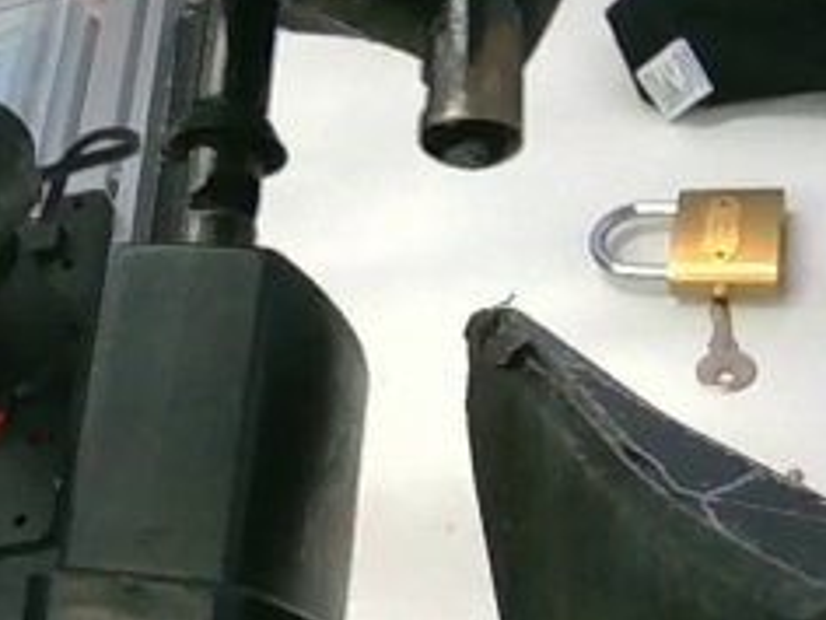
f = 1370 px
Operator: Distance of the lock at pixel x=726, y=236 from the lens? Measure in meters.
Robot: 0.512 m
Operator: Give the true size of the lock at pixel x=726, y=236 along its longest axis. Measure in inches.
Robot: 2.9 in
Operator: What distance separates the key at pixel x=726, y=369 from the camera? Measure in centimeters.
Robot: 49.0 cm
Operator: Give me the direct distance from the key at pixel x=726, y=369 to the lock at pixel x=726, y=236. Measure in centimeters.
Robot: 5.2 cm
